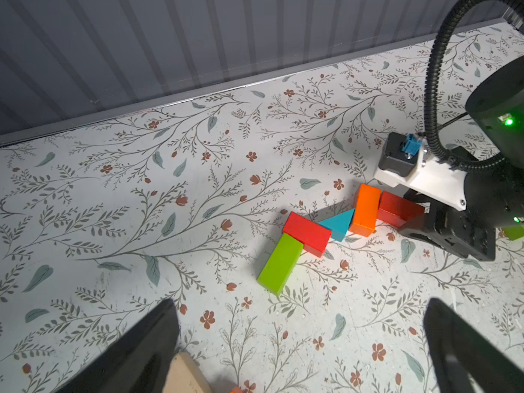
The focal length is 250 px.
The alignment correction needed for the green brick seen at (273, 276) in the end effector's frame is 2.9cm left and 14.6cm down.
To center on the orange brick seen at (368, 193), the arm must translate right.
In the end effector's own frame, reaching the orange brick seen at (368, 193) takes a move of 9.5cm right, 9.9cm down and 23.3cm forward.
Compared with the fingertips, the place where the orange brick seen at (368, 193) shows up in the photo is higher.
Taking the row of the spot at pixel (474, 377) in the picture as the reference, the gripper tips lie above it.
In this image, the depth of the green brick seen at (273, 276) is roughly 28.8cm.
